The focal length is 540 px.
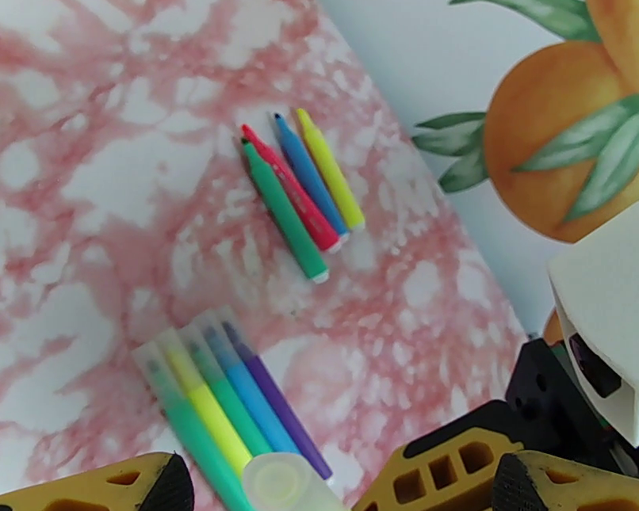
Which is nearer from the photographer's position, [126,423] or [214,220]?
[126,423]

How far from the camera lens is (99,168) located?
0.30m

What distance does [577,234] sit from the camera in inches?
25.47

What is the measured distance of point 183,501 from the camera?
0.09 metres

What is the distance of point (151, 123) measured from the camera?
341 millimetres

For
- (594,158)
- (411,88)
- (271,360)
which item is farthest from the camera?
(411,88)

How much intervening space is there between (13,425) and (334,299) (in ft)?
0.86

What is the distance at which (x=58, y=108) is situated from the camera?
0.29 metres

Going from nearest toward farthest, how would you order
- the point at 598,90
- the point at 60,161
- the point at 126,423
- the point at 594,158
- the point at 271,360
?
the point at 126,423 → the point at 60,161 → the point at 271,360 → the point at 598,90 → the point at 594,158

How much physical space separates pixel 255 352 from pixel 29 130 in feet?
0.62

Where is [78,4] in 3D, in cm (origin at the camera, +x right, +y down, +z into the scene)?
(-17.5, -17.5, 32.3)

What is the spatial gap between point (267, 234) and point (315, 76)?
0.749ft

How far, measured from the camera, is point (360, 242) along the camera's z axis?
18.73 inches

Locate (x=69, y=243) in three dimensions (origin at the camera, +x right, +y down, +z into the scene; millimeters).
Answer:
(-134, -5, 265)

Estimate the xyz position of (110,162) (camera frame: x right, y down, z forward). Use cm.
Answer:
(-12.6, -5.4, 30.4)

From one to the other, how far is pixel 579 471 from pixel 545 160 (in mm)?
618

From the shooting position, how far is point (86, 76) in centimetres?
31.0

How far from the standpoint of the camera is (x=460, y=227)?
0.66 metres

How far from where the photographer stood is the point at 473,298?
2.014 feet

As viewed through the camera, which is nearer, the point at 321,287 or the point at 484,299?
the point at 321,287

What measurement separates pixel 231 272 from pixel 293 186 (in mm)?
97

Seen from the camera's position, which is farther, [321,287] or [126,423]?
[321,287]

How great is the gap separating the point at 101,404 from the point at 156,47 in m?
0.26
